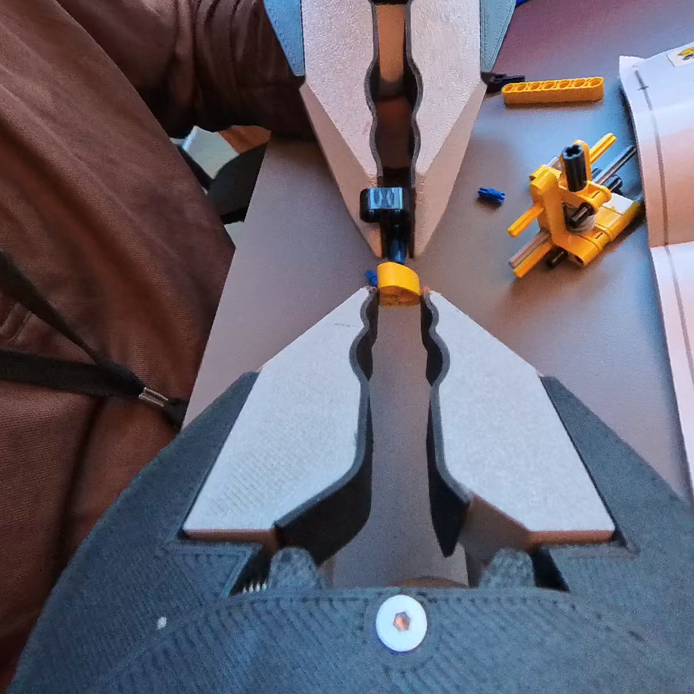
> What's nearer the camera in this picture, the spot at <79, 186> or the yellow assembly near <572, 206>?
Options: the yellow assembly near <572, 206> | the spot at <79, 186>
the yellow assembly near <572, 206>
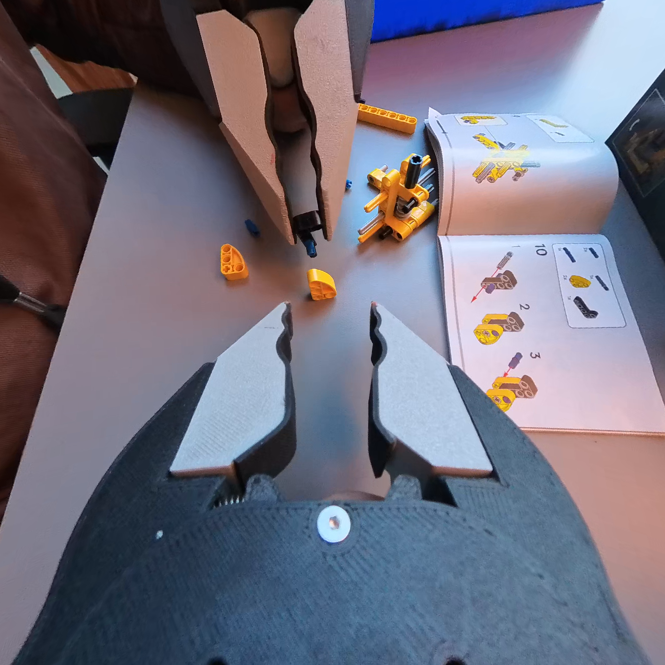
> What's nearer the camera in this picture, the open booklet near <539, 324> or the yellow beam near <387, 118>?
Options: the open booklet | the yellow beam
the open booklet
